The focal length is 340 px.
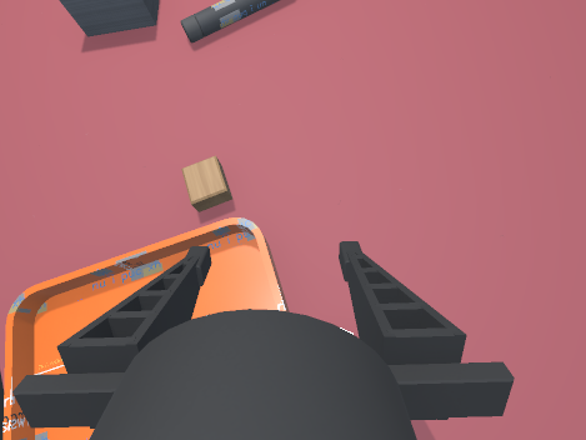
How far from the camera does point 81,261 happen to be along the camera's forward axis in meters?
0.23

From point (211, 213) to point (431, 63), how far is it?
19.5 centimetres

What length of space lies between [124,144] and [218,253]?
0.12 meters

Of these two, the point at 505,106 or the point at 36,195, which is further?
the point at 36,195

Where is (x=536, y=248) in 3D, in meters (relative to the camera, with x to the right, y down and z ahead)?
(0.140, 0.016, 0.199)

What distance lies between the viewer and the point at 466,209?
21.2 cm

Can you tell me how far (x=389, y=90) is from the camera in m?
0.25

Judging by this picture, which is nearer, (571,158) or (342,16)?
(571,158)

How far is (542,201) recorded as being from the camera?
0.21 m

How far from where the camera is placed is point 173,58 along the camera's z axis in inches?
11.40

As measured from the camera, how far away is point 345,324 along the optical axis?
0.646 feet

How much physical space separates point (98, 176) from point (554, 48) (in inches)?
13.60

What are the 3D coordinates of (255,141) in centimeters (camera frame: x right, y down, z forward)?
(-2.7, -5.7, 24.9)

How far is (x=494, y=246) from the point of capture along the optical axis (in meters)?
0.20

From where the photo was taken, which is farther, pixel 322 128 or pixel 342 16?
pixel 342 16

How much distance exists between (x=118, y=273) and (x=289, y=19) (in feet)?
0.79

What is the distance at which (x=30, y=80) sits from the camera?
30.1 cm
